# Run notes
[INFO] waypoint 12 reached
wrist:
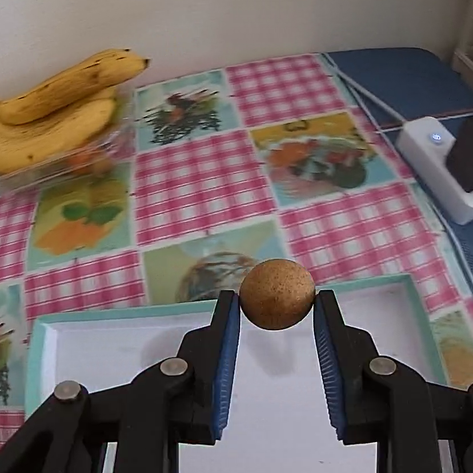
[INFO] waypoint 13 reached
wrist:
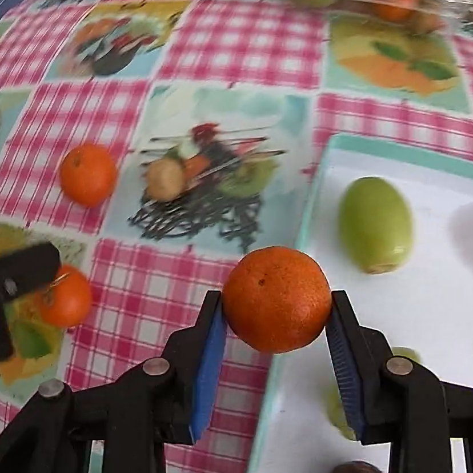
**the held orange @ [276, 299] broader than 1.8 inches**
No

